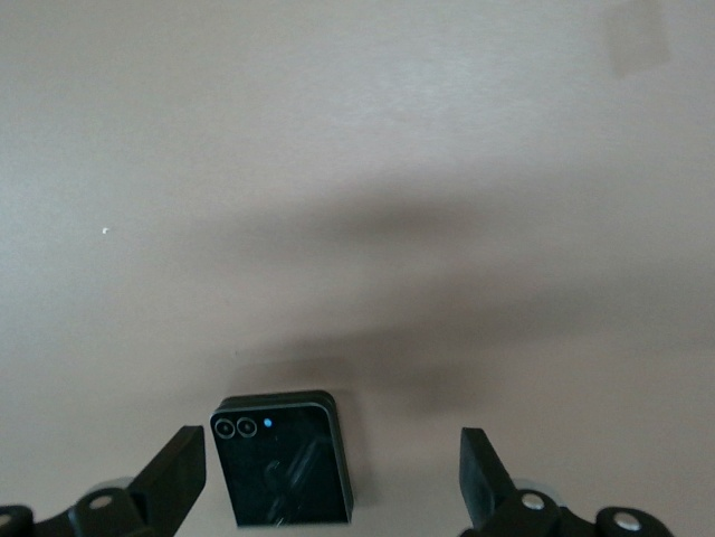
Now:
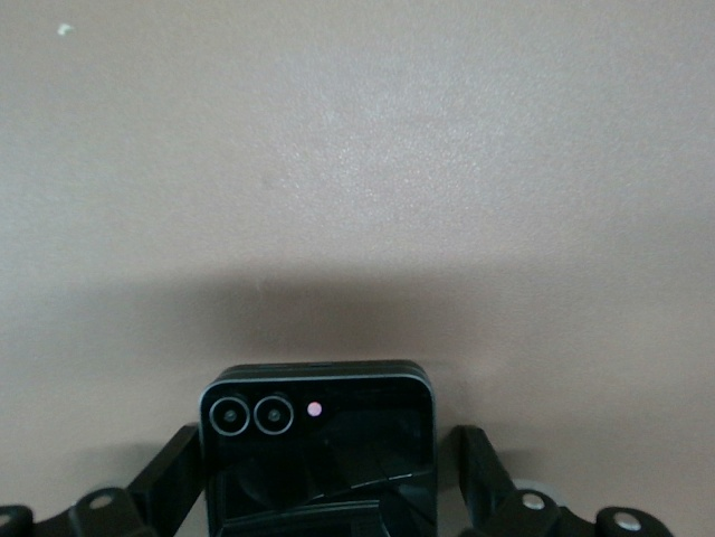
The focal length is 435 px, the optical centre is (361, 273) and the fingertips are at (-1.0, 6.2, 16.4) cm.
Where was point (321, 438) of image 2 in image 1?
[274, 437]
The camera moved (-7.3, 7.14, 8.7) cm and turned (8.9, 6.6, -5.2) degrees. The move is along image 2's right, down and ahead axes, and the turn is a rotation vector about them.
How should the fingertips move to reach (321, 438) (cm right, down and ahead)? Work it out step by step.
Match in image 1: (274, 437)
Lens distortion: small
With the camera's turn undone = (274, 437) rotated by (-8.9, -6.6, 5.2) degrees = (192, 515)
Shift in x = 192 − 321 = -129 px
Pixels from centre = 192 − 361 = -169 px
Depth = (focal length × move right − pixels from centre × move ahead) / shift = (435 × (-7.3) − (-169) × 8.7) / (-129) = (-3175.5 − (-1470.3)) / (-129) = -1705.2 / (-129) = 13.2 cm
Right of the camera = (x − centre x) × depth / focal length = (321 − 361) × 13.2 / 435 = -1.2 cm
Down from the camera = (y − centre y) × depth / focal length = (438 − 273) × 13.2 / 435 = 5.0 cm
Offset = (right, down, depth) − fingertips = (-1.2, 5.0, 13.2) − (-1.0, 6.2, 16.4) = (-0.2, -1.2, -3.2) cm
Between the fingers? maybe
